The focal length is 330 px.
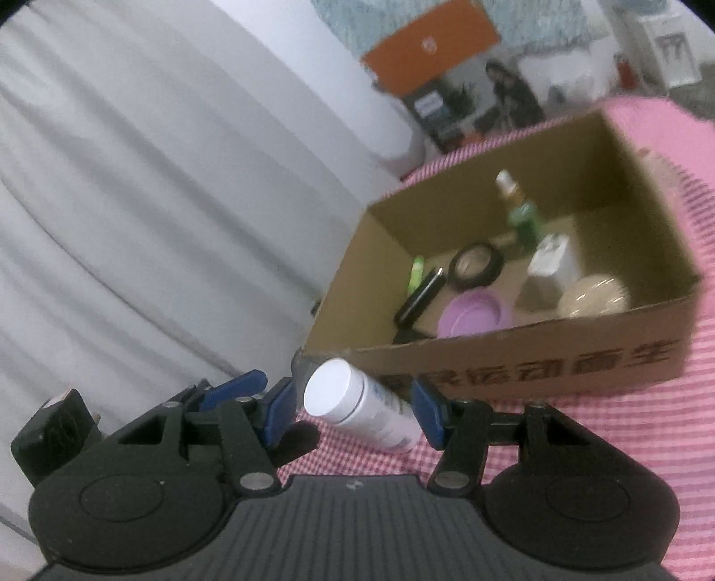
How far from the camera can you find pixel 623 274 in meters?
0.221

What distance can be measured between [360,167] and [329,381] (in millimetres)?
1342

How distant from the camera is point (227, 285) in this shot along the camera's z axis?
3.836 feet

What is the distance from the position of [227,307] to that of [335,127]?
2.803 feet

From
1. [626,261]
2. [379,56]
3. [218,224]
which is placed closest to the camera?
[626,261]

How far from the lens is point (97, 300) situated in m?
0.816

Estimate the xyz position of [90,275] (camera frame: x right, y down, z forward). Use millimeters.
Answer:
(-830, -89, 803)

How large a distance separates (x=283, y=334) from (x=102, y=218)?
0.828 m

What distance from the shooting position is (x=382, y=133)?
143.7 cm

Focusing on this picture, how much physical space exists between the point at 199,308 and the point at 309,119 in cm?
88.9

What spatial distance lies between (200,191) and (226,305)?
0.433m

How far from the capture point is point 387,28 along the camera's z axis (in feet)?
4.053

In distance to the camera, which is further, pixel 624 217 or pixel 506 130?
pixel 506 130

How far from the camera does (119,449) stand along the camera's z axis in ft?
0.182

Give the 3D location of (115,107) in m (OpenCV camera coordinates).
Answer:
(-0.876, -0.716, 0.823)

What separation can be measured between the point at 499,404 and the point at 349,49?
182.7cm

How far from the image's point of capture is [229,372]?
3.621 ft

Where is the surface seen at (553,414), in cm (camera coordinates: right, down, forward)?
(5.3, 3.0, 7.6)

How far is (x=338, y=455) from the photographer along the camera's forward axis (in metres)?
0.347

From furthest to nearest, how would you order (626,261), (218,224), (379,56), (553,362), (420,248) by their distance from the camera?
(218,224) → (379,56) → (420,248) → (626,261) → (553,362)

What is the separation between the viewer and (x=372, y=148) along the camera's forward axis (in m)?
1.360

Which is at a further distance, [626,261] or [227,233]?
[227,233]

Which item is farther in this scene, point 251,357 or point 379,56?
point 251,357
